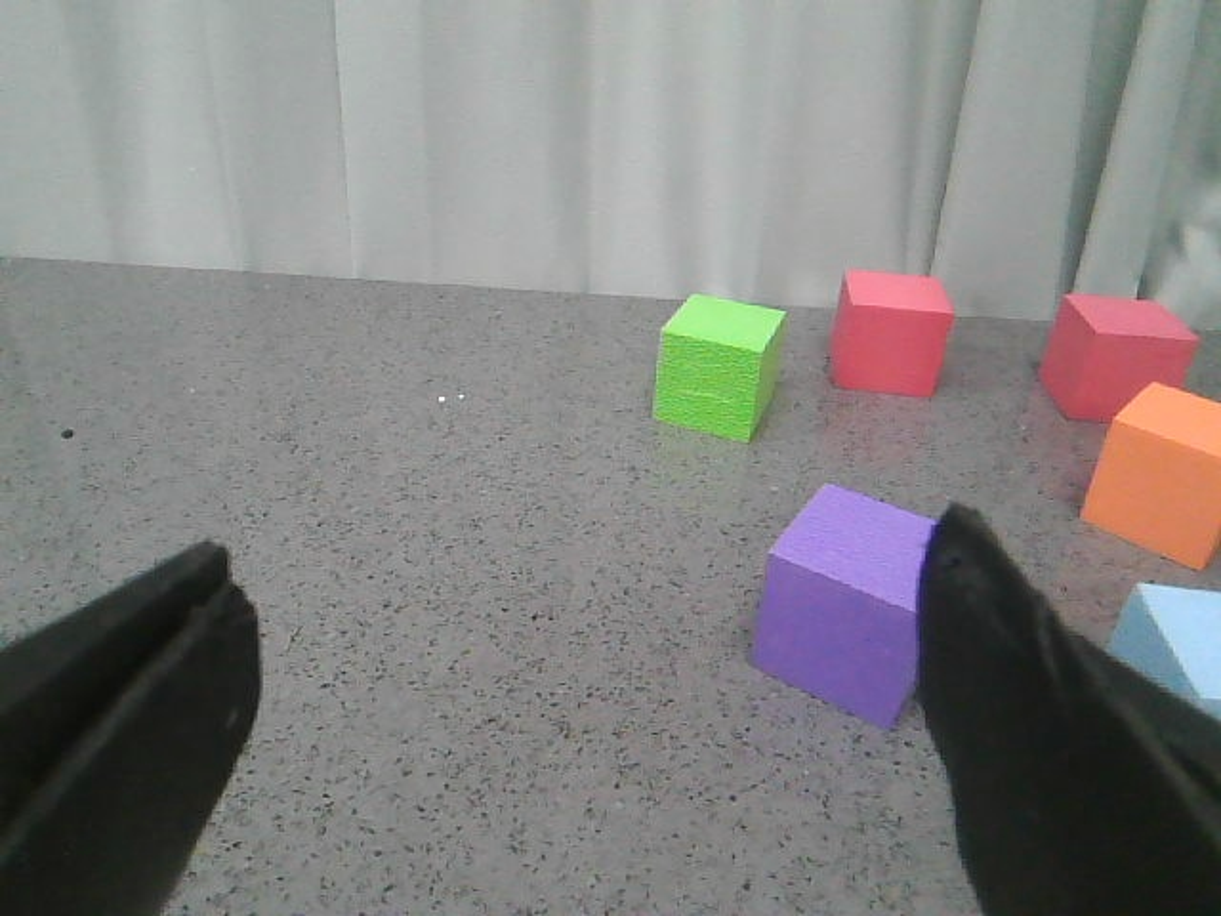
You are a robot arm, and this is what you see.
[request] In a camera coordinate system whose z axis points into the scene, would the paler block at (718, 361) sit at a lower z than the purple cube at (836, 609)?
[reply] no
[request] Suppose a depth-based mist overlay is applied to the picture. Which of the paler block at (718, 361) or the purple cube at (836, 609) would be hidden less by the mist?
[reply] the purple cube
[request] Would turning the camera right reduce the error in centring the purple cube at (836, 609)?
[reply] yes
